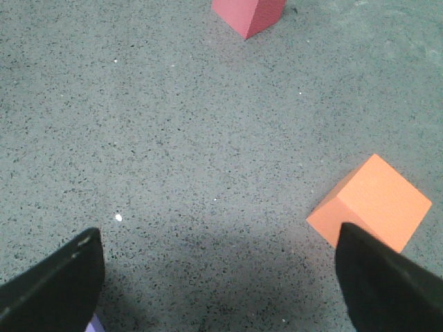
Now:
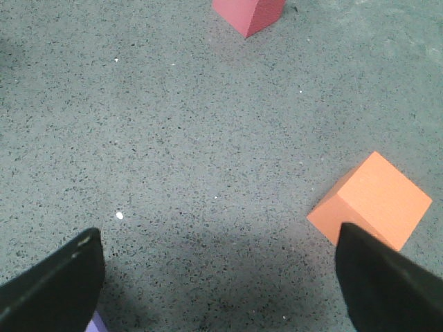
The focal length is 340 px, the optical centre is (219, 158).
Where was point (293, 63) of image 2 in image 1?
[293, 65]
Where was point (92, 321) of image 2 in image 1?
[90, 325]
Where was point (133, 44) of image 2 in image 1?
[132, 45]
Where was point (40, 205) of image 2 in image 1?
[39, 207]
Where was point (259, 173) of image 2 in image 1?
[259, 175]
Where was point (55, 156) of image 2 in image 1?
[54, 158]
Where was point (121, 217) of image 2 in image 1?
[120, 219]
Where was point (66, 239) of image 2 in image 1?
[65, 241]
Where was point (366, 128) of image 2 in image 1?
[366, 130]
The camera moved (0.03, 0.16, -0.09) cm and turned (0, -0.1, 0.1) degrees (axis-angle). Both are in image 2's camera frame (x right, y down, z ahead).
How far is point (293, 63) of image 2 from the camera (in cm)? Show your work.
Match in image 1: (293, 65)
Lens distortion: small
Corrected for the turn = (293, 65) rotated by (0, 0.1, -0.1) degrees = (293, 65)
Disparity in y = 65 - 63 = 2 px, too small to triangulate
Estimated depth ≈ 40.7 cm
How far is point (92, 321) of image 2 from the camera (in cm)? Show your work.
Match in image 1: (90, 325)
Lens distortion: small
Corrected for the turn = (90, 325) rotated by (0, 0.1, -0.1) degrees = (91, 325)
Disparity in y = 325 - 321 = 4 px, too small to triangulate
Estimated depth ≈ 21.3 cm
